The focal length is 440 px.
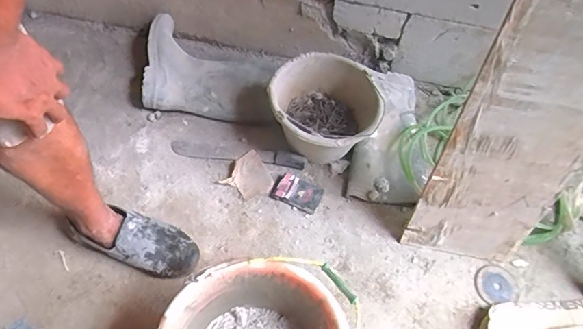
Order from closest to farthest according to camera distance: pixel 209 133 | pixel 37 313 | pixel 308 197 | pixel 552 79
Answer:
pixel 552 79, pixel 37 313, pixel 308 197, pixel 209 133

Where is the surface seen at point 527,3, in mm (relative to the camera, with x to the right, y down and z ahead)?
(311, -212, 580)

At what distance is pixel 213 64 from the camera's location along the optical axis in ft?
3.75

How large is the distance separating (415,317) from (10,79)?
77.1cm

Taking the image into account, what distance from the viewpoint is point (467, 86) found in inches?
45.48

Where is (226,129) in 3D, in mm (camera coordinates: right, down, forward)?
(-161, -85, 1085)

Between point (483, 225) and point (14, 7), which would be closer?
point (14, 7)

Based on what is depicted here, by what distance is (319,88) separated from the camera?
1065 millimetres

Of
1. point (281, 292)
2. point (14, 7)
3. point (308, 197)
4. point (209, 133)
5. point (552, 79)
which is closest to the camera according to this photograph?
point (14, 7)

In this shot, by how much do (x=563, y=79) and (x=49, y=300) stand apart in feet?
3.13

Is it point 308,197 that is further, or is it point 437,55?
point 437,55

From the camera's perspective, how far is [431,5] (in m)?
1.00

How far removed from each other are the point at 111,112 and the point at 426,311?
85.7 cm

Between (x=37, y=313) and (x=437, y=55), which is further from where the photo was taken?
(x=437, y=55)

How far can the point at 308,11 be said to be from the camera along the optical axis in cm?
109.3

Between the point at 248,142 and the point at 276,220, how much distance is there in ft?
0.71

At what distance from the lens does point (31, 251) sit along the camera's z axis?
891mm

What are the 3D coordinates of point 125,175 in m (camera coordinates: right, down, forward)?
(-0.376, 0.024, 0.999)

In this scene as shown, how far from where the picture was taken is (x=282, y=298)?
0.75 metres

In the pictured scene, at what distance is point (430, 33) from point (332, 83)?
26.4cm

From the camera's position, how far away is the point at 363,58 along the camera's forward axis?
117.5cm

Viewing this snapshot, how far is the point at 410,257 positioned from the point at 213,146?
0.51 meters

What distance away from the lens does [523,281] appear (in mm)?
911
